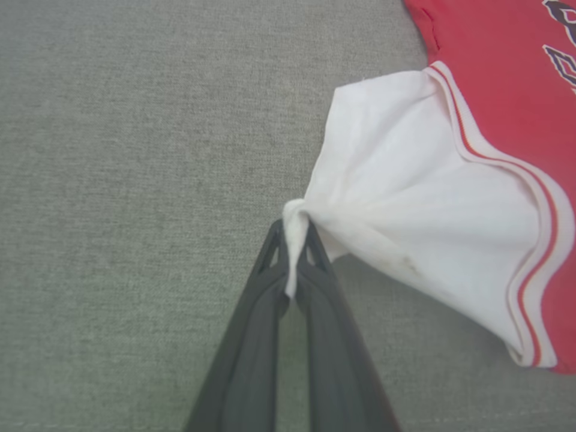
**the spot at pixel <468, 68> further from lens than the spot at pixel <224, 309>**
Yep.

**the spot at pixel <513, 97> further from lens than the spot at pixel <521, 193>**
Yep.

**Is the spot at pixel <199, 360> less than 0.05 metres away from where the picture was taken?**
Nope.

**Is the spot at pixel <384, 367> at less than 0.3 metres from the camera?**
Yep.

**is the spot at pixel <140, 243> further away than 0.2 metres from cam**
Nope.

